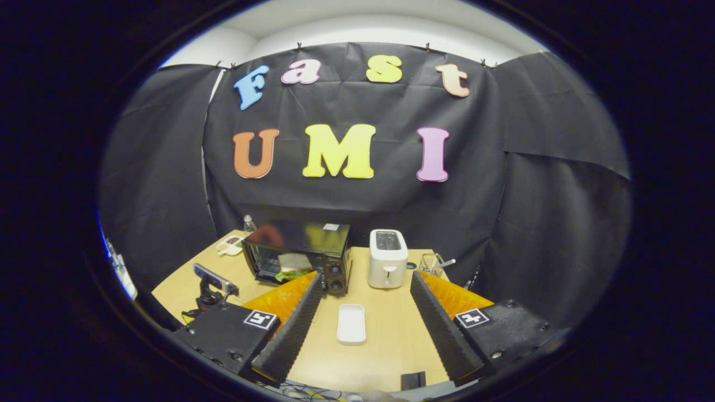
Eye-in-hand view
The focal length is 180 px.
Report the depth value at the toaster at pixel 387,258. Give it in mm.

roughly 523 mm

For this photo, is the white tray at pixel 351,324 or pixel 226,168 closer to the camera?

the white tray at pixel 351,324

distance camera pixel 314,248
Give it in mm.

roughly 490 mm

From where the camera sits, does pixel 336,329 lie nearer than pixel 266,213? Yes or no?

yes

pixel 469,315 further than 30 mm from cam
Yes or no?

yes

